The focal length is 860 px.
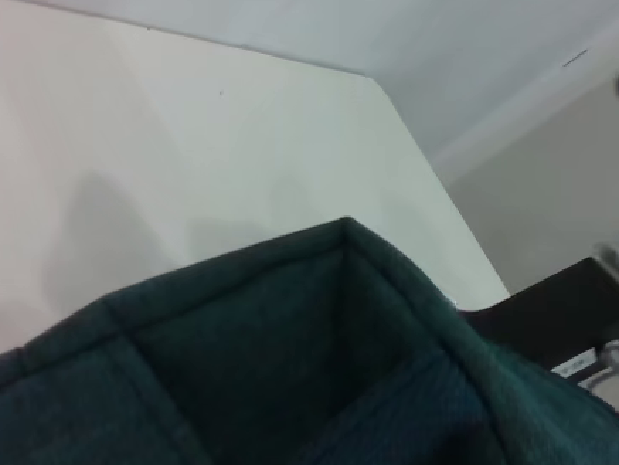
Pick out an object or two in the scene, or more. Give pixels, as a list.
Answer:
- bag fabric (268,435)

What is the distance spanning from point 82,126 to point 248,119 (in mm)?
173

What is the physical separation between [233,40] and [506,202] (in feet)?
2.75

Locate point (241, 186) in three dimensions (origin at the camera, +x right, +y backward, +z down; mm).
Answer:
(-43, -549, -29)

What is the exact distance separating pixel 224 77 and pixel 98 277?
0.26 m

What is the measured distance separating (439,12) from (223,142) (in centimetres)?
31.2

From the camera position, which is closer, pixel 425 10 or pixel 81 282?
pixel 81 282

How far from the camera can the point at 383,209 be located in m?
0.71

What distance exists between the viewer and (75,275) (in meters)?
0.39

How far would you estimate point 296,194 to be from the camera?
0.60m

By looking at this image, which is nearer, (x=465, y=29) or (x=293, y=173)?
(x=293, y=173)

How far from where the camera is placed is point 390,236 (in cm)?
69.0

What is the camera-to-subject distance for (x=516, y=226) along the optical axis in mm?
1381

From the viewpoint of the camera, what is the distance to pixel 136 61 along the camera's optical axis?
53.7cm

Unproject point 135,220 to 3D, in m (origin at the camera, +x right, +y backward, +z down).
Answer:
(-0.088, -0.444, -0.006)

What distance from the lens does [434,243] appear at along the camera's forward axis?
760 mm

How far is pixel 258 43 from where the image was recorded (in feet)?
2.19
